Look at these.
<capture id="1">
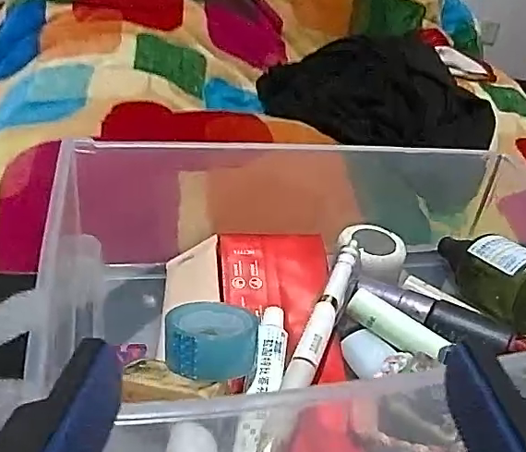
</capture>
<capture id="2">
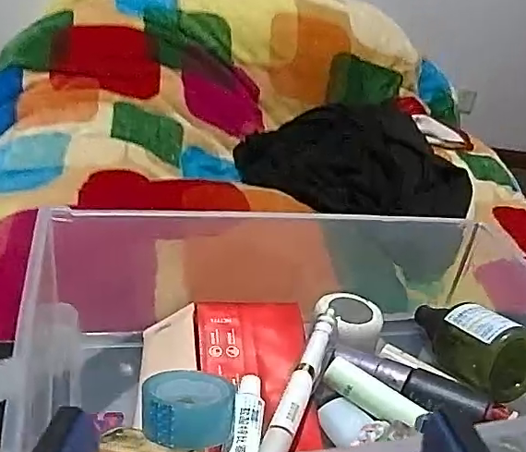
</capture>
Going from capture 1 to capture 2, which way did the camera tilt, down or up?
up

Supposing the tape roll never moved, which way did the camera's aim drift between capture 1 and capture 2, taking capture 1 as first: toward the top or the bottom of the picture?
the top

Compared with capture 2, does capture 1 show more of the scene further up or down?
down

